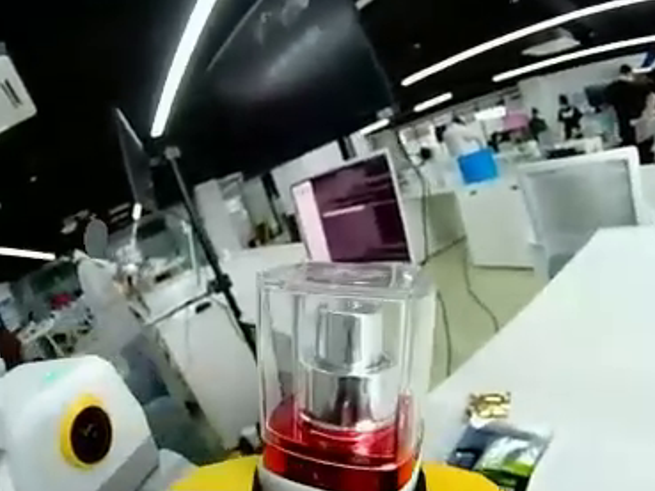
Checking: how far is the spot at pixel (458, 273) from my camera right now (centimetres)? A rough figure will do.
It's roughly 318 centimetres from the lens.

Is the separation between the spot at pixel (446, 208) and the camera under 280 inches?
yes

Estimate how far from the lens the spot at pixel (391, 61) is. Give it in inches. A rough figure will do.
Roughly 183 inches.

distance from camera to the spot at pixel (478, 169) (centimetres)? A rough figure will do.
293 centimetres.

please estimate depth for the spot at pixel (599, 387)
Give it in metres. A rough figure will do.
About 0.38 metres.

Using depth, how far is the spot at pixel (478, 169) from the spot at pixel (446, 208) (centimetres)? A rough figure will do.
It's about 113 centimetres.

